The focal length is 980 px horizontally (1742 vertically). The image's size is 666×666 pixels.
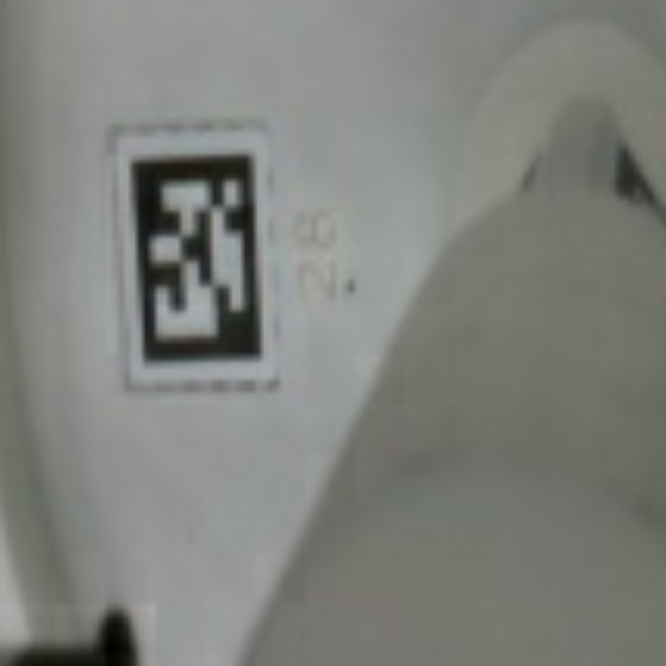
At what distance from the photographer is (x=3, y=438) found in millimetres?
165

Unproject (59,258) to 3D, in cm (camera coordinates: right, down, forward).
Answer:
(-4.5, -0.7, 16.5)

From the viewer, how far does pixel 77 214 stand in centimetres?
16.4

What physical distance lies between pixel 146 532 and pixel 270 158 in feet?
0.143

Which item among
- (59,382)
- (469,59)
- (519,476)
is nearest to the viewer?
(519,476)

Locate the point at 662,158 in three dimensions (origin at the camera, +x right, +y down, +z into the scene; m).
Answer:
(0.050, -0.015, 0.146)

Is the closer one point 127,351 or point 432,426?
point 432,426

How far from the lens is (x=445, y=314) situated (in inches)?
3.28

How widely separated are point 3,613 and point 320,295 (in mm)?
59

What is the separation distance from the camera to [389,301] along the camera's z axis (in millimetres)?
160

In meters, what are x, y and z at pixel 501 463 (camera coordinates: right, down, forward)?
(0.010, 0.005, 0.061)

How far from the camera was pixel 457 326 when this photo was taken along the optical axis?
0.079m

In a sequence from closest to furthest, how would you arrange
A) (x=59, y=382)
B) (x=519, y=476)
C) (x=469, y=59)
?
1. (x=519, y=476)
2. (x=469, y=59)
3. (x=59, y=382)

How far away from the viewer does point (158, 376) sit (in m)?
0.167

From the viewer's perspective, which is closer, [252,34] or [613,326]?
[613,326]

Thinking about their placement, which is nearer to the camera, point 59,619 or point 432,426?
point 432,426

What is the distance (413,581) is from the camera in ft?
0.203

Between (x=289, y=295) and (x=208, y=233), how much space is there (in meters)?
0.014

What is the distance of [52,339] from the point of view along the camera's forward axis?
0.551 feet

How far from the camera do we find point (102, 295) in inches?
6.54

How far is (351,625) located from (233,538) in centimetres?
10.9

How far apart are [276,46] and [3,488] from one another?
59 millimetres
